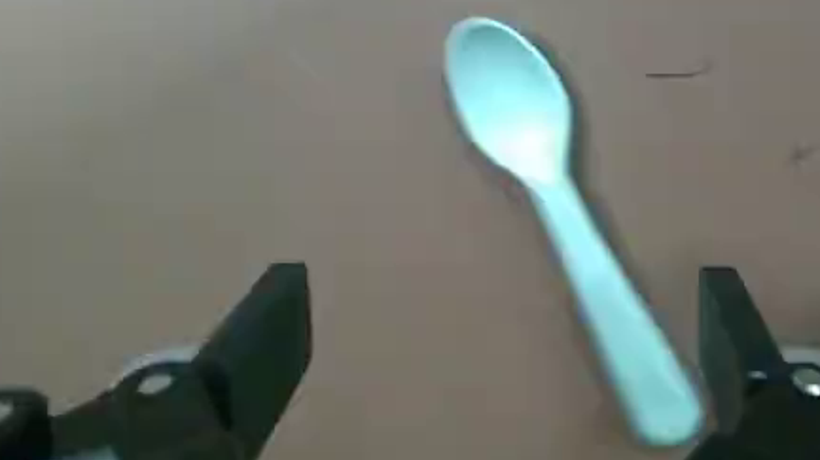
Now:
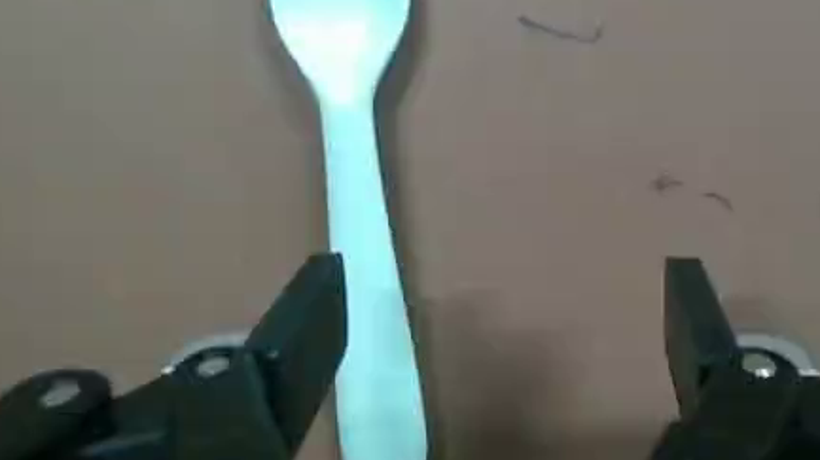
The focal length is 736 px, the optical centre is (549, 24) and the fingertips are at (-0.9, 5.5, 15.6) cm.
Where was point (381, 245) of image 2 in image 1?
[610, 270]
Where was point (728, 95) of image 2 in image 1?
out of view
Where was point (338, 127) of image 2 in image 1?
[550, 203]
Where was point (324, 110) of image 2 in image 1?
[536, 194]
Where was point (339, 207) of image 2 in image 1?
[570, 256]
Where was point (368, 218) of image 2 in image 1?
[595, 258]
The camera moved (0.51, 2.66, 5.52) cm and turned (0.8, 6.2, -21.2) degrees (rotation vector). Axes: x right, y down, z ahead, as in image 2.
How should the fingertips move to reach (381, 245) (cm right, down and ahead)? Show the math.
In image 1: (610, 270)
Lens distortion: small
Without the rotation = (610, 270) rotated by (-0.8, -6.2, 21.2) degrees = (436, 273)
Parallax in x = 436 - 381 = 55 px
Pixels from centre = 436 - 549 = -113 px
Depth = (focal length * move right - pixels from centre * move ahead) / parallax = (736 * 0.51 - (-113) * 5.52) / 55 = (375.36 - (-623.76)) / 55 = 999.12 / 55 = 18.2 cm
Right of the camera = (x - centre x) * depth / focal length = (381 - 549) * 18.2 / 736 = -4.2 cm
Down from the camera = (y - centre y) * depth / focal length = (245 - 24) * 18.2 / 736 = 5.5 cm
Offset = (right, down, depth) - fingertips = (-4.2, 5.5, 18.2) - (-0.9, 5.5, 15.6) = (-3.3, 0.0, 2.6) cm
Between the fingers? no
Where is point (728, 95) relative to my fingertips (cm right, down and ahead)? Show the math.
In image 1: out of view, so can't triangulate
Depth by eye ≈ 18.2 cm
Right of the camera = (x - centre x) * depth / focal length = (728 - 549) * 18.2 / 736 = 4.4 cm
Down from the camera = (y - centre y) * depth / focal length = (95 - 24) * 18.2 / 736 = 1.8 cm
Offset = (right, down, depth) - fingertips = (4.4, 1.8, 18.2) - (-0.9, 5.5, 15.6) = (5.3, -3.7, 2.6) cm
Between the fingers? no
